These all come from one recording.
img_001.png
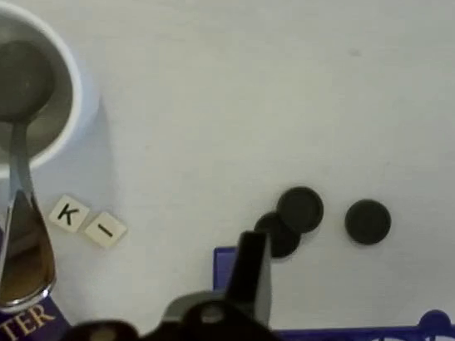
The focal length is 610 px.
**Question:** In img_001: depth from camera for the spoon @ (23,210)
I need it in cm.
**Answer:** around 27.0 cm

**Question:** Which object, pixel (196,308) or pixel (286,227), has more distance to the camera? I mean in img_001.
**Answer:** pixel (286,227)

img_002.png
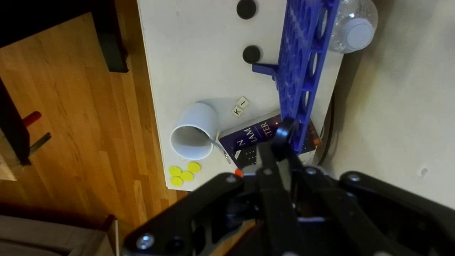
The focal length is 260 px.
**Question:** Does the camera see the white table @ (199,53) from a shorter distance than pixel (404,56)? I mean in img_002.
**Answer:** no

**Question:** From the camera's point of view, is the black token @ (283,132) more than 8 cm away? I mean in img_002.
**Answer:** yes

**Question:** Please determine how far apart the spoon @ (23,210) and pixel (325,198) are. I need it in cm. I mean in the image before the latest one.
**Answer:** around 20.2 cm

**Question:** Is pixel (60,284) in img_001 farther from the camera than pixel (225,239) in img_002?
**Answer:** yes

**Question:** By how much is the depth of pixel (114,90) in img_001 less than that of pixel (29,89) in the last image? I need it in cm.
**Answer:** 90.5 cm

